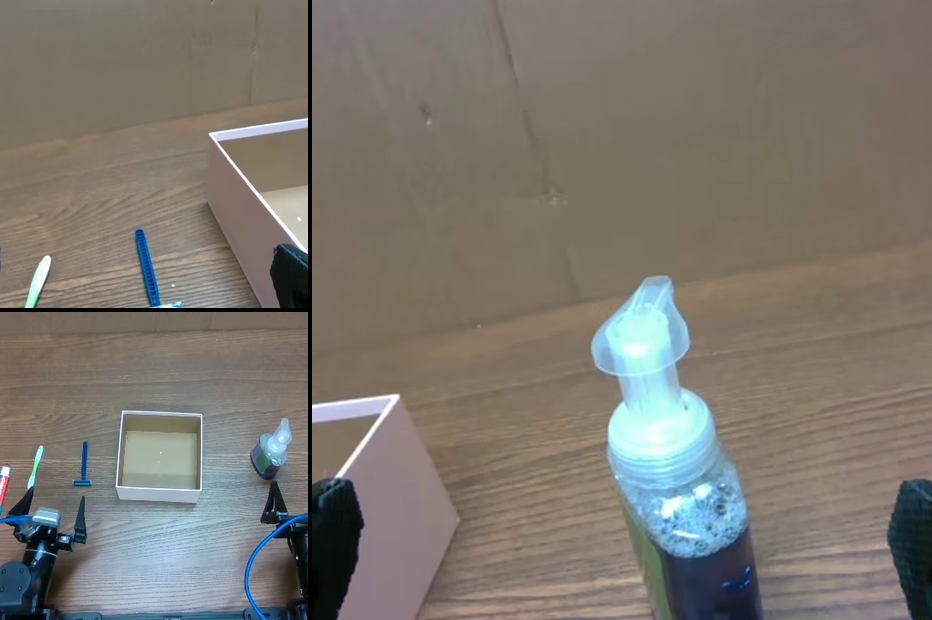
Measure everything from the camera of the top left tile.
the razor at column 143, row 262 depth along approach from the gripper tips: 14 cm
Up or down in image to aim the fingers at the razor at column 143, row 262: down
